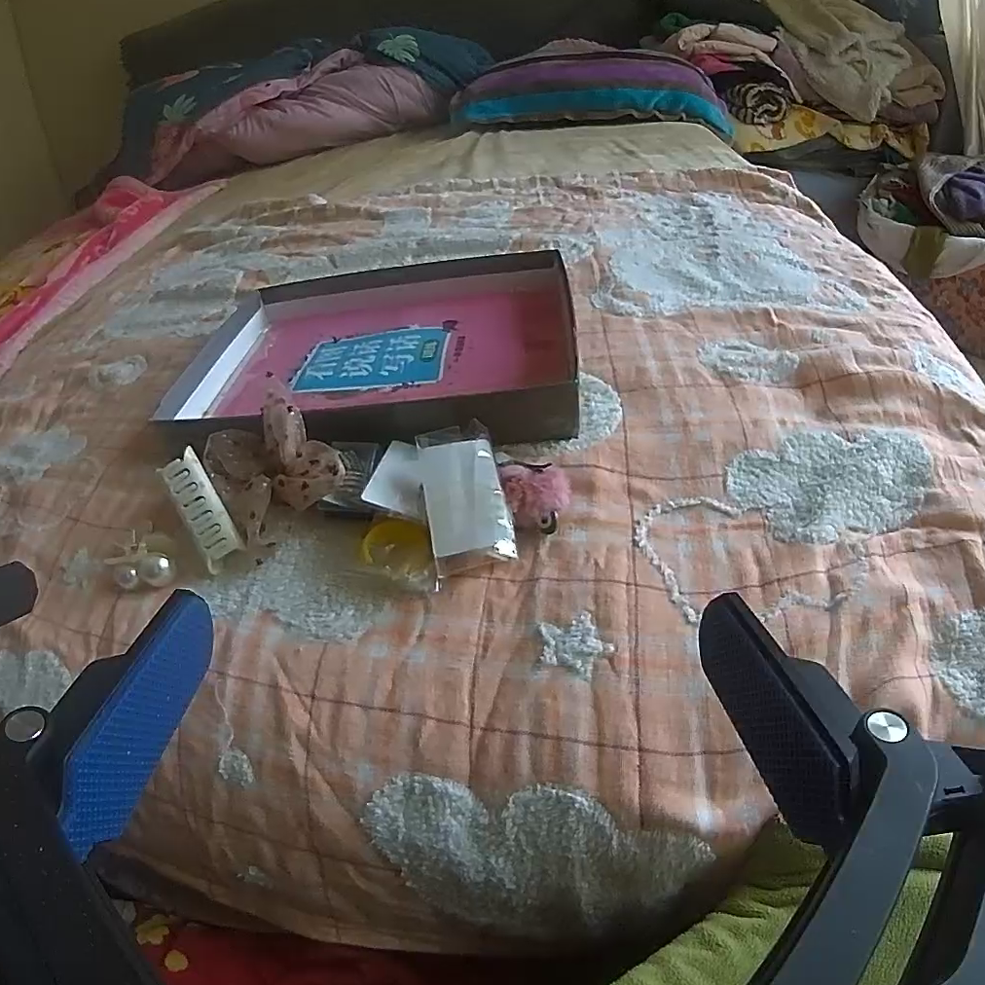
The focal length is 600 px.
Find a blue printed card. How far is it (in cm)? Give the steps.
Pixel: (394, 358)
Edge pixels: (299, 369), (447, 352)
Size in the image = √((447 - 299)² + (369 - 352)²) = 149 px
Physical size ≈ 12.4 cm
Distance = focal length · physical size / size in the image = 600 · 12.4 / 149 = 49.9 cm
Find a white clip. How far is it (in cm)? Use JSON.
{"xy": [195, 493], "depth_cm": 33.2}
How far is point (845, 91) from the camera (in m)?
1.204
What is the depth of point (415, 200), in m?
0.831
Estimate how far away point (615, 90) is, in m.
1.129
